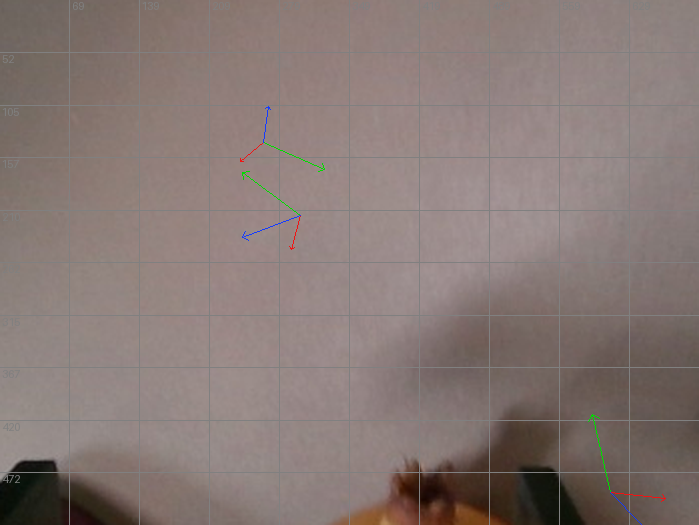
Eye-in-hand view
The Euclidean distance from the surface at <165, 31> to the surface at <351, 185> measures 88 millimeters.
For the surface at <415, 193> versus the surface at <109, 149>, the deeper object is the surface at <109, 149>.
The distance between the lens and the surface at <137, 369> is 277 millimeters.
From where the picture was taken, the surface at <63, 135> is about 283 millimeters away.
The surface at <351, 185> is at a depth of 226 millimeters.
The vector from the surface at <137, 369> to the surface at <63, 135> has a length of 90 millimeters.
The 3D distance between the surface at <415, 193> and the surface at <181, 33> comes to 99 millimeters.
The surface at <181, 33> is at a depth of 251 millimeters.
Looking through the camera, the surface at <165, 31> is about 254 millimeters away.
